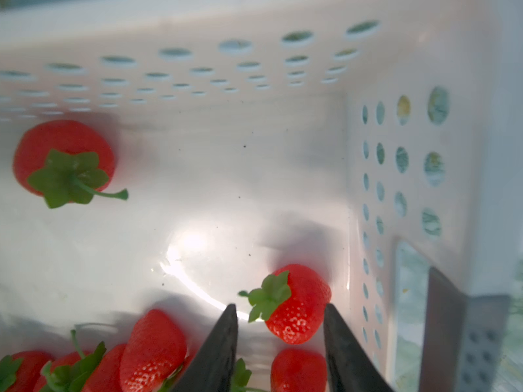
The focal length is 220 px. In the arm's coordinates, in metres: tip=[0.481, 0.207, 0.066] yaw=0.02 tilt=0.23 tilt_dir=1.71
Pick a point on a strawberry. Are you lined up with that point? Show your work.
Strawberry: at (289, 302)
Spot straight below the gripper: (273, 278)
Gap right in the image ≈ 0.008 m
Gap up in the image ≈ -0.010 m
Image right, in the arm's axes = (cos(yaw), sin(yaw)) = (cos(0.02), sin(0.02)) = (1.000, 0.020)
Image up, in the arm's axes = (-sin(yaw), cos(yaw)) = (-0.020, 1.000)
Move = gap right · image right + gap up · image up = 0.008 · (1.000, 0.020) + (-0.010) · (-0.020, 1.000) = (0.008, -0.010) m
Target = tip + move = (0.481, 0.207) + (0.008, -0.010) = (0.489, 0.197) m
Length of the move = √(0.008² + (-0.010)²) = 0.013 m
Lined up (within 0.02 m)? 0.013 < 0.02, so yes
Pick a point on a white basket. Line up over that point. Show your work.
White basket: at (243, 168)
Spot straight below the gripper: (273, 278)
Gap right in the image ≈ -0.019 m
Gap up in the image ≈ 0.055 m
Image right, in the arm's axes = (cos(yaw), sin(yaw)) = (cos(0.02), sin(0.02)) = (1.000, 0.020)
Image up, in the arm's axes = (-sin(yaw), cos(yaw)) = (-0.020, 1.000)
Move = gap right · image right + gap up · image up = -0.019 · (1.000, 0.020) + 0.055 · (-0.020, 1.000) = (-0.020, 0.055) m
Target = tip + move = (0.481, 0.207) + (-0.020, 0.055) = (0.461, 0.262) m
Length of the move = √((-0.020)² + 0.055²) = 0.059 m
Lined up to begin with (within 0.02 m)? 0.059 ≥ 0.02, so no
